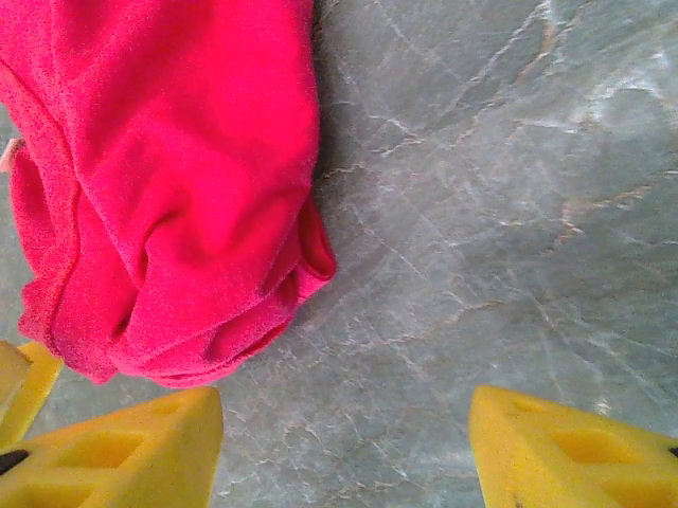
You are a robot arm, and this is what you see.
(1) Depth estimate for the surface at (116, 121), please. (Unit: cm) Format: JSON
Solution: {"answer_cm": 14.2}
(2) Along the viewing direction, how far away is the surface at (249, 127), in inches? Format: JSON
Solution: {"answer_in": 5.9}
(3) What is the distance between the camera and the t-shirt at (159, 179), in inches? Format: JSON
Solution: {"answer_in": 5.7}
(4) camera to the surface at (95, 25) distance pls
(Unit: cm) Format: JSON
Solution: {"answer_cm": 14.9}
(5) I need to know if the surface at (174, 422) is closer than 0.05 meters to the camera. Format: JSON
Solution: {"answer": false}
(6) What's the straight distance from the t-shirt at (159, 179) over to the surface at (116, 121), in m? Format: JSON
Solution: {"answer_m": 0.025}
